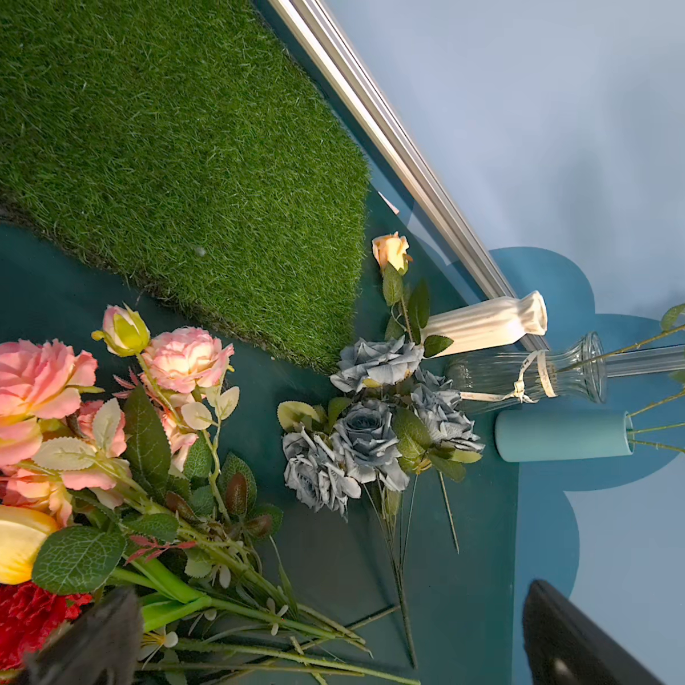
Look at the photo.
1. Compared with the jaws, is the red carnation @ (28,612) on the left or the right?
left
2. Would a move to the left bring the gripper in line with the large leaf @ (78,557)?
yes
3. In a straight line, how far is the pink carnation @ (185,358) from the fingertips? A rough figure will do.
about 8 in
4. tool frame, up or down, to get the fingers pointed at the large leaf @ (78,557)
down
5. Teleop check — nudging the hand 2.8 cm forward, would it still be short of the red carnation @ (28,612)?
yes
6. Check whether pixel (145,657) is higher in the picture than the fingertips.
no
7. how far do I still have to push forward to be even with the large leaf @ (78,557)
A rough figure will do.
about 3 in
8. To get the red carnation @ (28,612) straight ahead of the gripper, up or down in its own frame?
down
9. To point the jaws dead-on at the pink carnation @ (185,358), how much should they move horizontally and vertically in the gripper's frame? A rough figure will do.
left: 4 in, down: 1 in
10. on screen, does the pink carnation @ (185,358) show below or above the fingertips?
above
